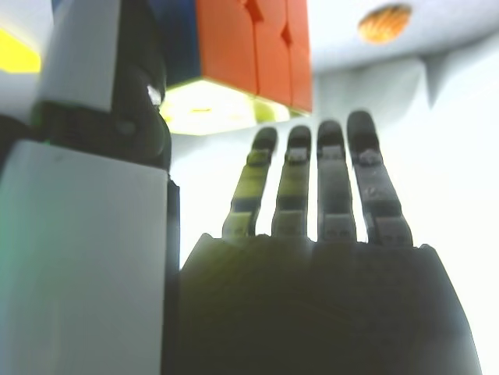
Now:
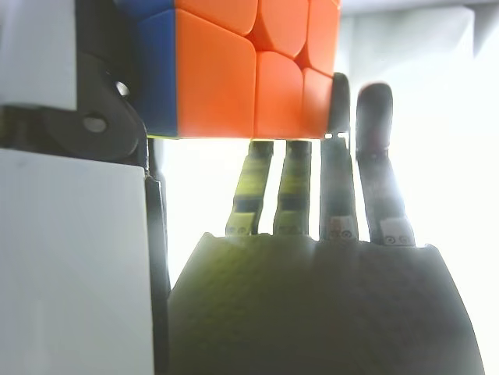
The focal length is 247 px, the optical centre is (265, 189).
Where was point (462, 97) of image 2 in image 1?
[428, 139]
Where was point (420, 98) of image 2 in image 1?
[390, 143]
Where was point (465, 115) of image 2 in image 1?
[434, 155]
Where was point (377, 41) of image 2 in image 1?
[343, 95]
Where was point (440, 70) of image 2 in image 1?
[404, 117]
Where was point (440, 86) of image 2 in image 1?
[406, 131]
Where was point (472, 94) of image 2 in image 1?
[436, 136]
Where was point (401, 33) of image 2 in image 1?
[363, 88]
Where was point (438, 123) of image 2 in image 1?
[410, 164]
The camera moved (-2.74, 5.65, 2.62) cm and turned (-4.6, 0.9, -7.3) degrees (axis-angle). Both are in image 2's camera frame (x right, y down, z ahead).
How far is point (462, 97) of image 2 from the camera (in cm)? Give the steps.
Same point in image 1: (428, 139)
Lens distortion: too large to triangulate
Depth by eye ≈ 32.3 cm
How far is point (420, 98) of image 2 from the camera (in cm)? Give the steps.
Same point in image 1: (390, 143)
Lens distortion: too large to triangulate
Depth by eye ≈ 34.8 cm
